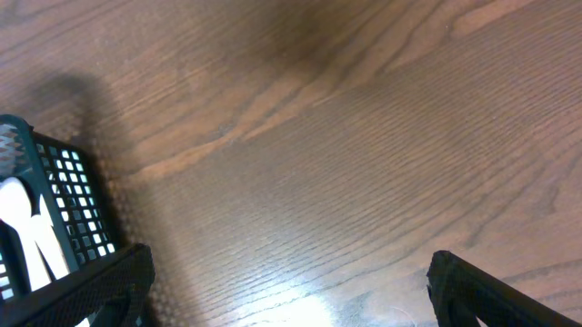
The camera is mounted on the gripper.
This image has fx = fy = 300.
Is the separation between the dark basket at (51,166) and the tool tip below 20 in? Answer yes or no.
yes
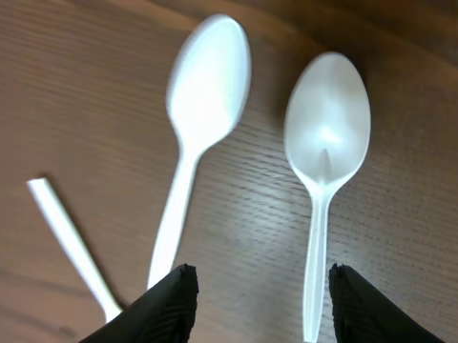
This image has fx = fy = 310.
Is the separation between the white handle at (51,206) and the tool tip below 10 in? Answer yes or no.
yes
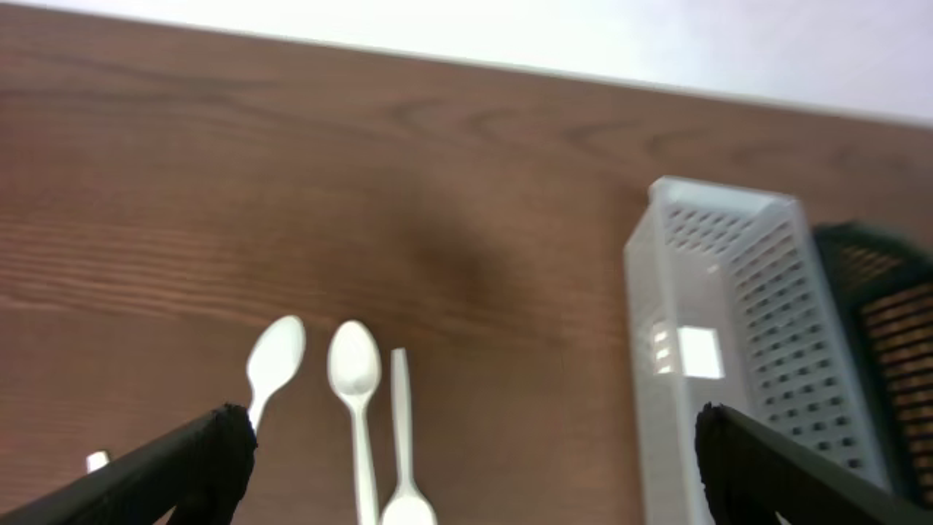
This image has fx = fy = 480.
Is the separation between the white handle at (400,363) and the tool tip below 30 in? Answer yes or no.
yes
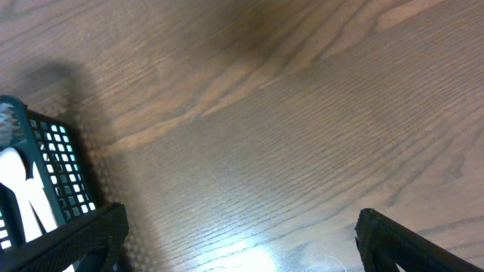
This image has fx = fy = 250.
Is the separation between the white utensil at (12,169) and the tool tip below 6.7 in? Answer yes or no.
no
